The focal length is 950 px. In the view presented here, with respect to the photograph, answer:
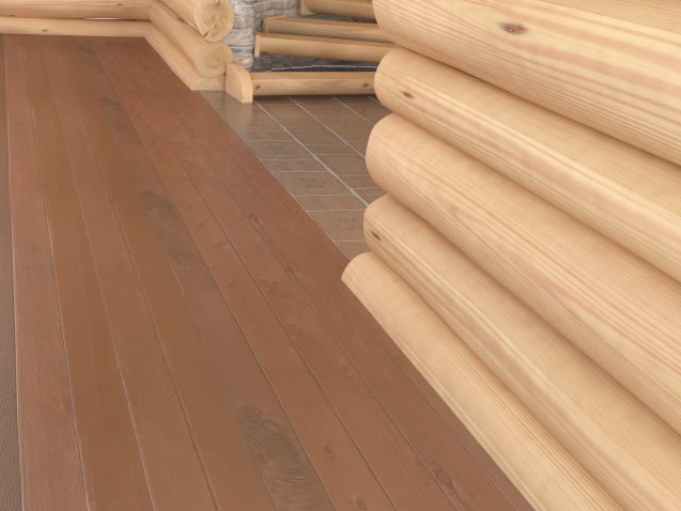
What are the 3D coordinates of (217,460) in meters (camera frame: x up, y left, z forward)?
(-0.70, 0.42, 3.24)

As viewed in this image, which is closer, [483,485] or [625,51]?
[625,51]

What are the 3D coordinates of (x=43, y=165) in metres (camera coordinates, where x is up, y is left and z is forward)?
(0.60, 1.98, 6.20)

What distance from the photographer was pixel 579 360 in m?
3.18

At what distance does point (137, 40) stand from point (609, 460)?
9.44 meters

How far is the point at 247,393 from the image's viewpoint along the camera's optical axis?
367cm

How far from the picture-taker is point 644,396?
274cm

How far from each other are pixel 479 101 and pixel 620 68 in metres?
0.98

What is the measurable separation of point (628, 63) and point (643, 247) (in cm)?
52

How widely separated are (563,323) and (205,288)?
204 cm

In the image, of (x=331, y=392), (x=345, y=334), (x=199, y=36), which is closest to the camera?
(x=331, y=392)

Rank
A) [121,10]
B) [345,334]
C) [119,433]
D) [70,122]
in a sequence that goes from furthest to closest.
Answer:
[121,10] → [70,122] → [345,334] → [119,433]

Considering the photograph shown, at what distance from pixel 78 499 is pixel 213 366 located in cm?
99

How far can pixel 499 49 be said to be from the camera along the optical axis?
3.34m

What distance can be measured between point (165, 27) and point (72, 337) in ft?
22.9

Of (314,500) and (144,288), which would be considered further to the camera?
(144,288)

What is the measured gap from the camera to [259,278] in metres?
4.74

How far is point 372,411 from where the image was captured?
3.64 m

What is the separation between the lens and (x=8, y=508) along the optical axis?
2.89 meters

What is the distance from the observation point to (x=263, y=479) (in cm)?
316

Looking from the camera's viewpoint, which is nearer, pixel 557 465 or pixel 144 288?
pixel 557 465

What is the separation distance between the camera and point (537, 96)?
326cm

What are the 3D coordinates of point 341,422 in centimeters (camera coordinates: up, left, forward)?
(-62, 0, 354)
